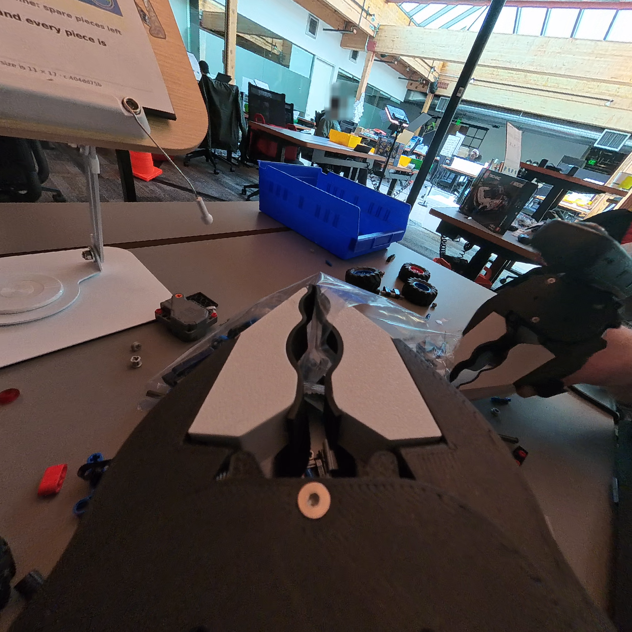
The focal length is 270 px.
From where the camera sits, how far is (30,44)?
0.166 m

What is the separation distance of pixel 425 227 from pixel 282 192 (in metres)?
3.991

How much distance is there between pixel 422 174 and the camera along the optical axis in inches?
55.06

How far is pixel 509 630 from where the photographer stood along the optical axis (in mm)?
36

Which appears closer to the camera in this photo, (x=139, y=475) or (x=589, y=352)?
(x=139, y=475)

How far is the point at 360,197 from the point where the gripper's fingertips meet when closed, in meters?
0.587

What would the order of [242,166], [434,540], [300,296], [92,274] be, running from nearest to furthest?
[434,540], [300,296], [92,274], [242,166]

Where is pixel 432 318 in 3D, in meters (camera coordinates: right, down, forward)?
(0.186, 0.003, 0.424)

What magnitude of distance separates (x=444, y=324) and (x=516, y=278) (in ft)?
4.959

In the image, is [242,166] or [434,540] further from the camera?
[242,166]

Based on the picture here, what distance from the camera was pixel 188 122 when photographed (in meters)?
0.240

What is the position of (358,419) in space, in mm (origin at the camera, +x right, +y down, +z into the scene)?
(11, 26, 67)

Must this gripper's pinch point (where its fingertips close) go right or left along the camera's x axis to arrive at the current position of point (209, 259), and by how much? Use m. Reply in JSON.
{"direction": "left", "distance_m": 0.159}

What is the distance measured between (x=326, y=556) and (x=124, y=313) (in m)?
0.300

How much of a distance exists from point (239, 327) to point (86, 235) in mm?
289

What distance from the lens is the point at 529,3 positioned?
163.78 inches

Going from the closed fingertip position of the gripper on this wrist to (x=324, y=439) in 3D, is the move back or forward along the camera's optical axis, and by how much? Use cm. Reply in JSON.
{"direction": "forward", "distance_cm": 6.6}

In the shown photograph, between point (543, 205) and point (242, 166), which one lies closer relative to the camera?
point (543, 205)

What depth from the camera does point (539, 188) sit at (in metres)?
2.312

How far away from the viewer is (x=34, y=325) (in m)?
0.230

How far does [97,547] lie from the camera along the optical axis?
4.7 cm

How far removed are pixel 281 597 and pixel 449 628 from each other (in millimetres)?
23

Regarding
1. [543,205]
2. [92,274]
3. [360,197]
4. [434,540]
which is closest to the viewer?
[434,540]

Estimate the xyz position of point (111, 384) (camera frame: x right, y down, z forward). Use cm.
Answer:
(-16.2, 5.4, 21.0)

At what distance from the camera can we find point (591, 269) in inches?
7.22

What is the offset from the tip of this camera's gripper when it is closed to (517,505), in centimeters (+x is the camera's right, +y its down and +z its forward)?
(3.9, 5.2, -10.0)

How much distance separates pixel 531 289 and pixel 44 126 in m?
0.405
